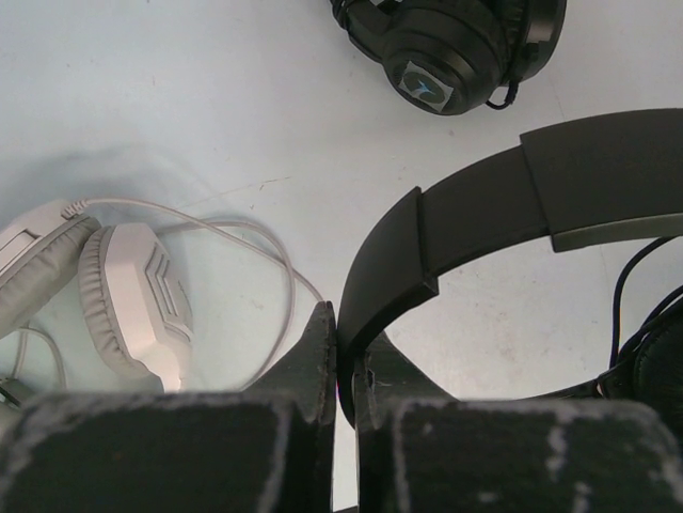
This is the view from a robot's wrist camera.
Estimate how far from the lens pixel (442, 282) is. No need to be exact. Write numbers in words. seventeen inches
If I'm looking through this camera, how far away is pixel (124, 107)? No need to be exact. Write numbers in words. fifteen inches
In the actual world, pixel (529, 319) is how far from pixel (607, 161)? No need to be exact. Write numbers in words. fifteen inches
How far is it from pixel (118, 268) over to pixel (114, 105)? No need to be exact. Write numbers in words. seven inches
